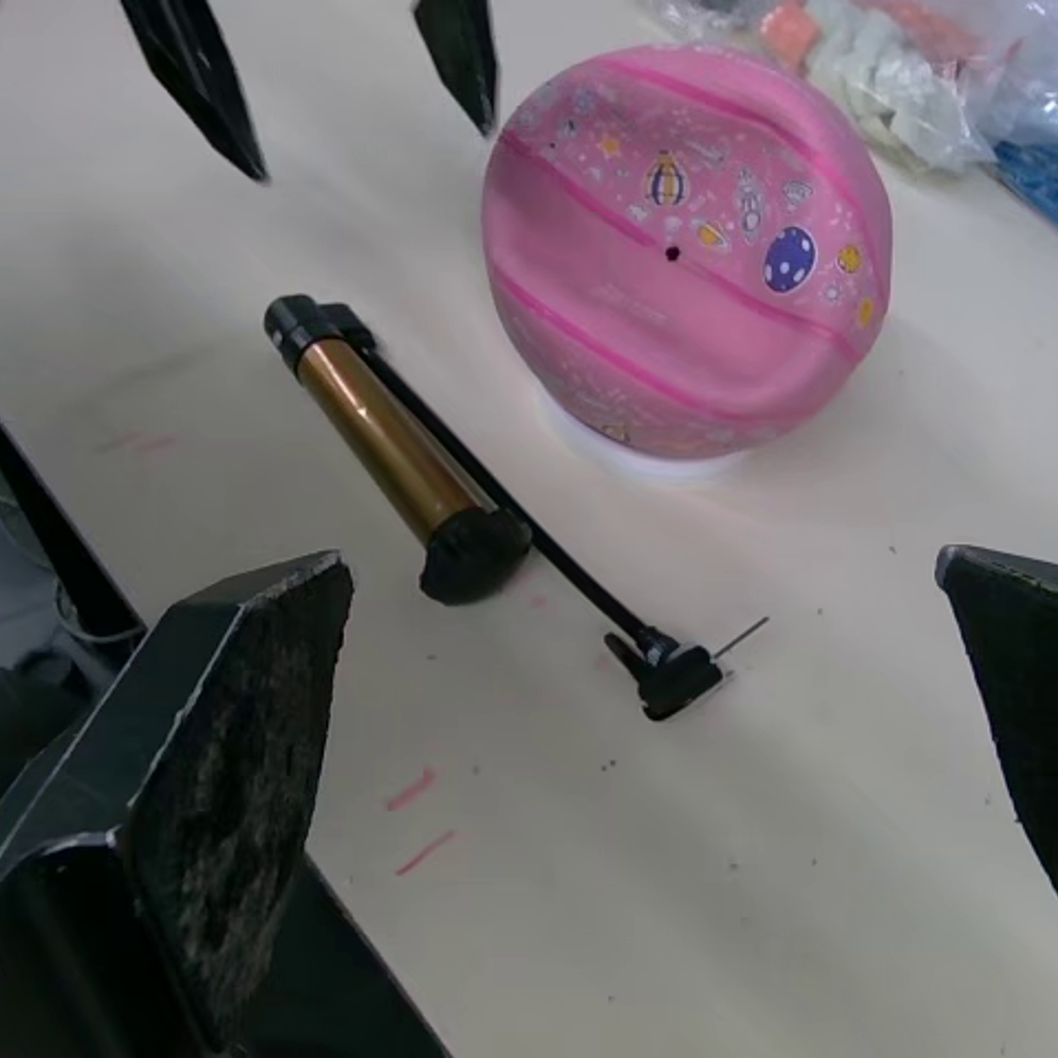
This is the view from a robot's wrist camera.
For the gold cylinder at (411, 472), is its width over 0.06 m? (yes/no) no
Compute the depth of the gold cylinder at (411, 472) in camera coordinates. roughly 35.1 cm
